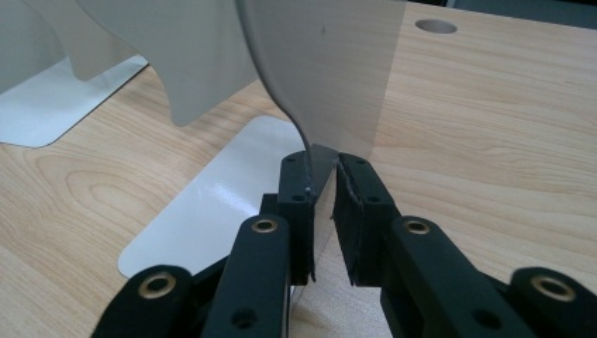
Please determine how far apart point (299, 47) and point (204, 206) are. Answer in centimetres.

12.0

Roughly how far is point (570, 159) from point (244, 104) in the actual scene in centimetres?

23.0

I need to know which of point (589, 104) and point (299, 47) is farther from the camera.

point (589, 104)

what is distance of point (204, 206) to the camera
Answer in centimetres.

16.8

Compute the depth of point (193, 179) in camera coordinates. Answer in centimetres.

18.2

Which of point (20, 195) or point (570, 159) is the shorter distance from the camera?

point (20, 195)

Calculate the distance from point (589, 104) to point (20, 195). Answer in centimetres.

41.0

